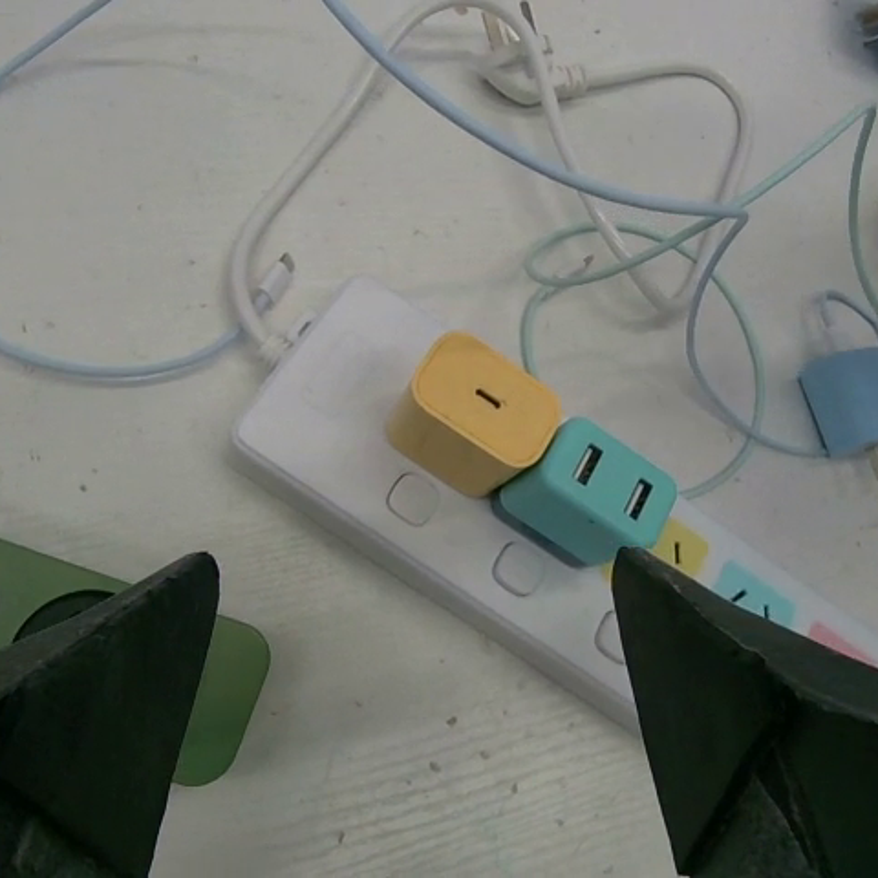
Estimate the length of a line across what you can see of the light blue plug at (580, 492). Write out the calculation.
Real size ≈ 4.0 cm
Edge pixels: (538, 463), (653, 544)
Size in pixels = sqrt((653 - 538)^2 + (544 - 463)^2) = 141 px
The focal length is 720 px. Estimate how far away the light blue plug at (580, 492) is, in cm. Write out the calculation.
Distance = focal length * real size / size in pixels = 720 * 4.0 / 141 = 20.4 cm
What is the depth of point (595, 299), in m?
0.309
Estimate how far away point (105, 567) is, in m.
0.225
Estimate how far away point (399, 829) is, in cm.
22.9
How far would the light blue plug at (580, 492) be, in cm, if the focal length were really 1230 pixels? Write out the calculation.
Distance = focal length * real size / size in pixels = 1230 * 4.0 / 141 = 34.9 cm
